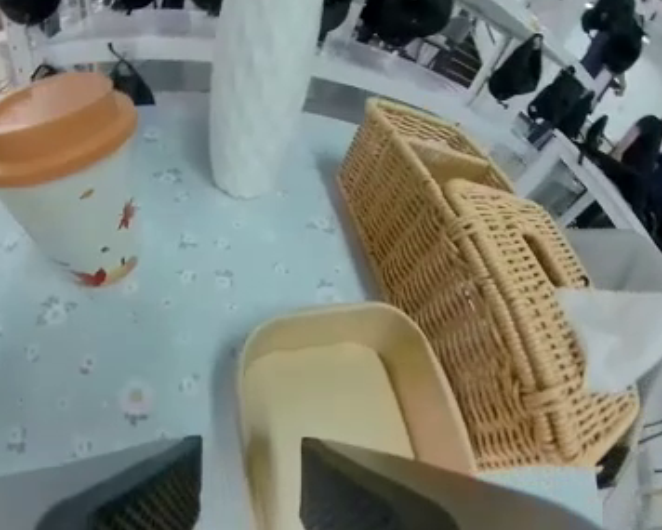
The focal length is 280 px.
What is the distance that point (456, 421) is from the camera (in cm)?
15.0

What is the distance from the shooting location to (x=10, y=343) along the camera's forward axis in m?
0.104

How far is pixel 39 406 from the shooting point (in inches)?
3.77

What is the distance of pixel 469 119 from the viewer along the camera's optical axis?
1009 millimetres

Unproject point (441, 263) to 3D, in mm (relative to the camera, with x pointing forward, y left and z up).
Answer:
(183, -71, 2)

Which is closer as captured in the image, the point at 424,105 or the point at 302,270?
the point at 302,270

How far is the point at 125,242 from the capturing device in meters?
0.147

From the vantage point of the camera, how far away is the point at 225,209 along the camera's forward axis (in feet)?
0.783

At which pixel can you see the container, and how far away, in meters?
(344, 395), 0.181 meters

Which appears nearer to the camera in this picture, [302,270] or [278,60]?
[278,60]

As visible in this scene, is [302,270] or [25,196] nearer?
[25,196]

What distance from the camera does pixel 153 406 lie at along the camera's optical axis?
0.425 feet

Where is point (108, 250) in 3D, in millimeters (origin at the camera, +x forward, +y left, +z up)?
(135, 132, 13)

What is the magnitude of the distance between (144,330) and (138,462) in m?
0.119

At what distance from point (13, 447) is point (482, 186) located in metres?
0.353

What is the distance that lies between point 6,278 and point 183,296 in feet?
0.488

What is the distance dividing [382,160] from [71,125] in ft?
0.721

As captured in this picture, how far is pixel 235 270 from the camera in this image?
8.09 inches
